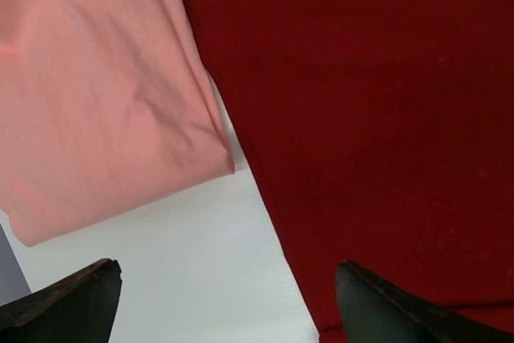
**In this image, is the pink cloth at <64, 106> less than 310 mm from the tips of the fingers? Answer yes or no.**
yes

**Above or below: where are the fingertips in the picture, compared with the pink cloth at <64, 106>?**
below

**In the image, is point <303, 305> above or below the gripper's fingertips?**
below

